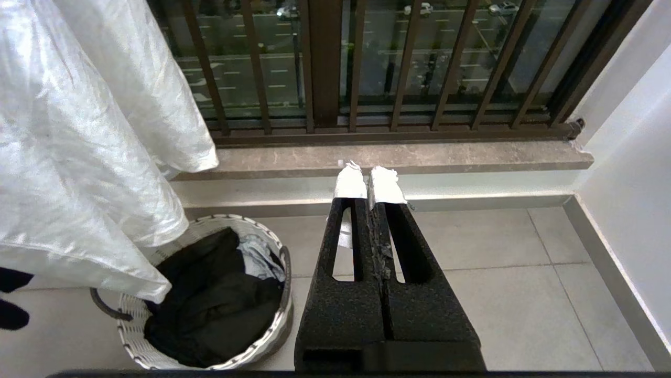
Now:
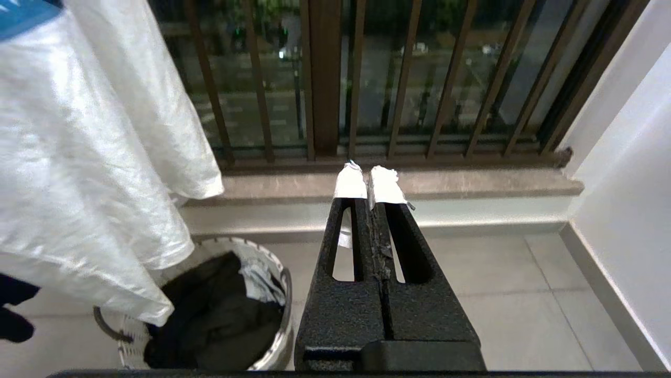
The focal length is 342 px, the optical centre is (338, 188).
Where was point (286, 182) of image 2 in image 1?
[285, 155]
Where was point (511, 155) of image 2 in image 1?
[520, 126]
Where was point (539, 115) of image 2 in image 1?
[551, 82]
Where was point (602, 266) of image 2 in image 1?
[605, 240]
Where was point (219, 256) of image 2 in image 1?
[216, 232]
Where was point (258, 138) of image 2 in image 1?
[254, 106]
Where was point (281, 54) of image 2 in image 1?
[279, 14]
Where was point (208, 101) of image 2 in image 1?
[199, 64]
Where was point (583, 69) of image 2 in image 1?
[604, 33]
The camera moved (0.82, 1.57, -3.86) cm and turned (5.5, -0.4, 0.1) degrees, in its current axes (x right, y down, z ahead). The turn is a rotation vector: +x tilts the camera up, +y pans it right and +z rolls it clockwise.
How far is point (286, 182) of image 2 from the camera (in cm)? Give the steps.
Match in image 1: (285, 155)
Lens distortion: small
Without the rotation = (285, 155) rotated by (-5.5, 0.4, -0.1) degrees = (288, 188)
Parallax in y = 188 - 182 = 6 px, too small to triangulate
Depth ≈ 107.0 cm
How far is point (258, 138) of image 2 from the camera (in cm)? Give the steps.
Match in image 1: (254, 106)
Lens distortion: small
Without the rotation = (254, 106) rotated by (-5.5, 0.4, -0.1) degrees = (258, 140)
Parallax in y = 140 - 138 = 2 px, too small to triangulate
Depth ≈ 105.9 cm
